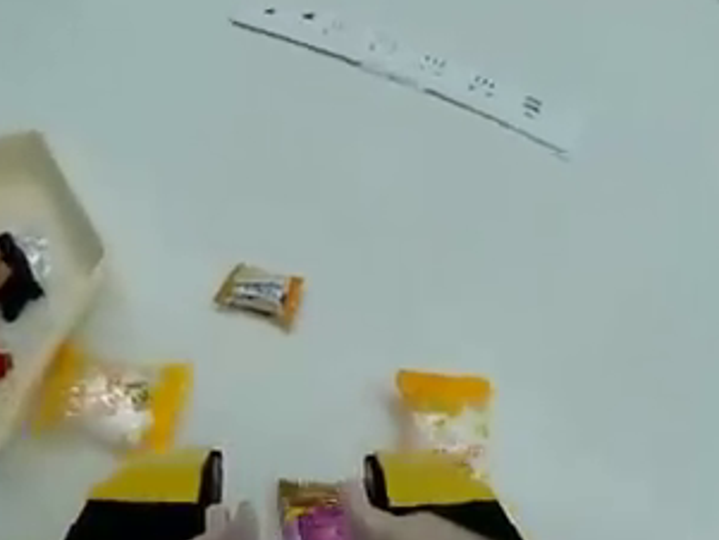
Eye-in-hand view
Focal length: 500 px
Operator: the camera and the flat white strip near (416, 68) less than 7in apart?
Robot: no
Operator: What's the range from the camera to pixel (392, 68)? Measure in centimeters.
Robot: I'd estimate 37.0cm.
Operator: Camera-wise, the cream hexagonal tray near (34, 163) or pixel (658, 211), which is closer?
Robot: The nearer one is the cream hexagonal tray near (34, 163).
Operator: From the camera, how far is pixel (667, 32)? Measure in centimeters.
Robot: Close to 49.9cm.
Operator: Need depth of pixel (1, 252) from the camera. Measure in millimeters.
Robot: It's about 230mm away.
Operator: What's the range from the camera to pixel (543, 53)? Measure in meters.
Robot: Its depth is about 0.414m.
